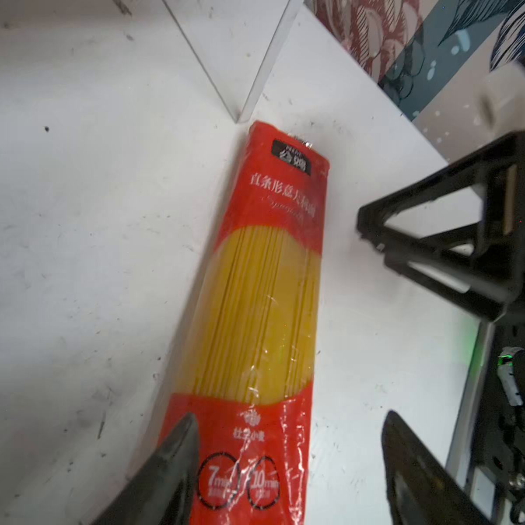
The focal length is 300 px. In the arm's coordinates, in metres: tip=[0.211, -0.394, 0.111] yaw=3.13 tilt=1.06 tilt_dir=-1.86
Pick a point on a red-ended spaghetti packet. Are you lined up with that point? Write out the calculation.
Red-ended spaghetti packet: pixel (245, 381)
Going straight down, the gripper lands at: (225, 432)
Gap right in the picture ≈ 0.009 m
Gap up in the picture ≈ 0.023 m
Picture right, in the arm's axes = (cos(yaw), sin(yaw)) = (cos(3.13), sin(3.13)) = (-1.000, 0.012)
Picture up, in the arm's axes = (-sin(yaw), cos(yaw)) = (-0.012, -1.000)
Move = gap right × picture right + gap up × picture up = 0.009 × (-1.000, 0.012) + 0.023 × (-0.012, -1.000) = (-0.009, -0.023) m
Target = tip + move = (0.211, -0.394) + (-0.009, -0.023) = (0.202, -0.417) m
Length of the move = √((-0.009)² + (-0.023)²) = 0.025 m
Lined up (within 0.02 m)? 0.025 ≥ 0.02, so no
